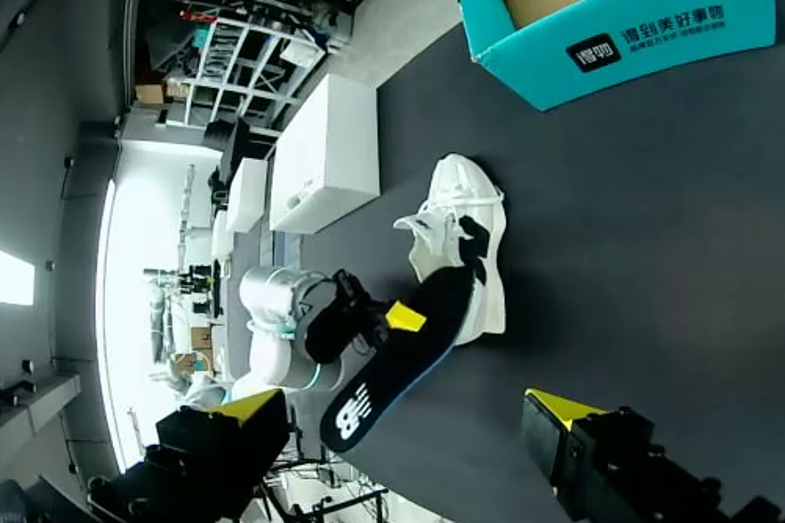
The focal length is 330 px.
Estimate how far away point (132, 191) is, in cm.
339.8
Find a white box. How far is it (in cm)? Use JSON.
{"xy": [325, 176], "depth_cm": 62.1}
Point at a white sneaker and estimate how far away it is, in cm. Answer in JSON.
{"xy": [456, 226], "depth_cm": 43.7}
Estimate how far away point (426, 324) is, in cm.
35.9
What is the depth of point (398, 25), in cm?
206.3
